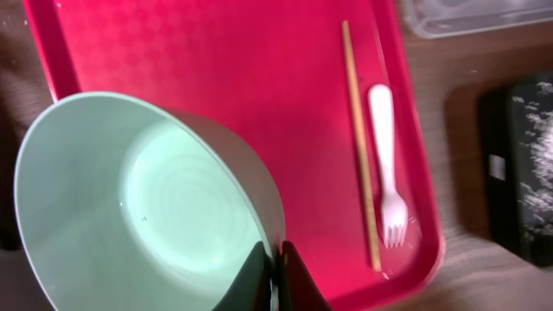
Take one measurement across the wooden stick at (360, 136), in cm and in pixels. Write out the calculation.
Physical span ≈ 24.1 cm
Opposite edges: (345, 20), (378, 272)
Span in pixels = √((378 − 345)² + (272 − 20)²) = 254 px
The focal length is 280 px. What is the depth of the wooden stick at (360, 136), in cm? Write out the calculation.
Distance = focal length × physical span / span in pixels = 280 × 24.1 / 254 = 26.6 cm
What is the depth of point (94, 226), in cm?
15.9
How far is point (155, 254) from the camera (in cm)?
17.0
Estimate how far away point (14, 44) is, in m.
0.22
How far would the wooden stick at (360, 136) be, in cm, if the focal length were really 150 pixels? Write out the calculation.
Distance = focal length × physical span / span in pixels = 150 × 24.1 / 254 = 14.2 cm
